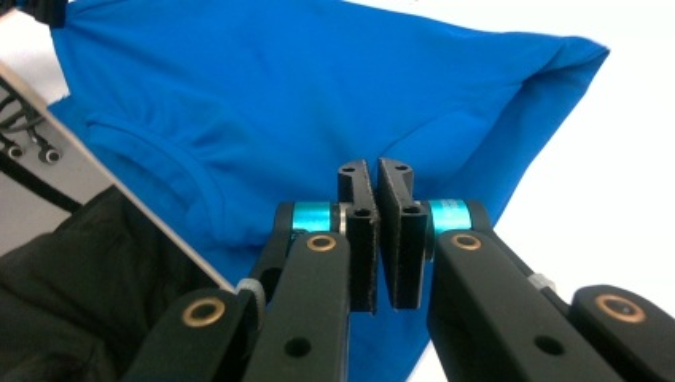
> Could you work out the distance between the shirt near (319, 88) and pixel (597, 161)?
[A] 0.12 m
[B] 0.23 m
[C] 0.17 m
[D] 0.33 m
[C]
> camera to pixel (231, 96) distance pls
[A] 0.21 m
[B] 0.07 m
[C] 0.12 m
[A]
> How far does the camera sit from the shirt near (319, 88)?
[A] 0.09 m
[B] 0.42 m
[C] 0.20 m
[C]
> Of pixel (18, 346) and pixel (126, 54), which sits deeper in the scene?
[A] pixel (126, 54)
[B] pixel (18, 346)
[B]
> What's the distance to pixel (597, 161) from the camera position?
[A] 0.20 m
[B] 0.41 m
[A]
